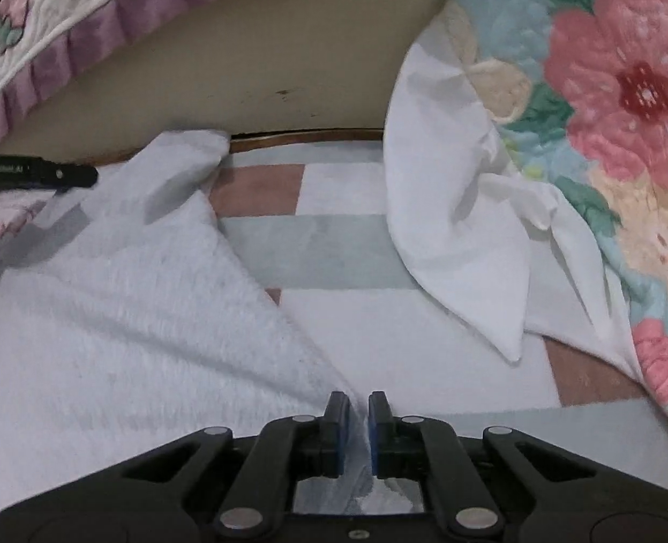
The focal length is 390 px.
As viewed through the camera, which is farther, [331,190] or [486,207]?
[331,190]

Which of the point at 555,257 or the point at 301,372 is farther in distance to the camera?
the point at 555,257

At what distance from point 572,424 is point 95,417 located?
8.48 inches

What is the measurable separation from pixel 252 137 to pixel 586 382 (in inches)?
12.01

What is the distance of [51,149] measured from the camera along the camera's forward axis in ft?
1.082

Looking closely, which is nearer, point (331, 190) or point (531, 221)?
point (531, 221)

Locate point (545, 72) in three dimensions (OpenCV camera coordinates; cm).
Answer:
(13.9, -13.9, 21.4)

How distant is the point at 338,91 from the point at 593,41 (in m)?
0.193

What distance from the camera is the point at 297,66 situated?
276 millimetres

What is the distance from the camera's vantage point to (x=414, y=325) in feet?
0.614

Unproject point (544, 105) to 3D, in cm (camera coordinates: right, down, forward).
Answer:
(14.3, -12.0, 22.9)

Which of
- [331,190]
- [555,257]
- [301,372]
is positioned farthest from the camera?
[331,190]

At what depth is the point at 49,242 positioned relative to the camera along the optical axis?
0.243 m

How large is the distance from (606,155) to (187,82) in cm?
32.3

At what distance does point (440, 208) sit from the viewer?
0.712 feet

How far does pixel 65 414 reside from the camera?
14.5 centimetres

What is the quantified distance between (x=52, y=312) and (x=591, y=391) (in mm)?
286

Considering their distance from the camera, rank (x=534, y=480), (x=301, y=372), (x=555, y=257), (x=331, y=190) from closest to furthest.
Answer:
(x=534, y=480), (x=301, y=372), (x=555, y=257), (x=331, y=190)

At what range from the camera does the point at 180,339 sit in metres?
0.167

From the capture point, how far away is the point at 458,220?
0.700 feet

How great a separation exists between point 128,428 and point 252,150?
23.6 centimetres

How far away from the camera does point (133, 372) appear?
0.158 m

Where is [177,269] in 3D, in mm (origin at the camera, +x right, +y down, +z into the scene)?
(-87, -2, 209)
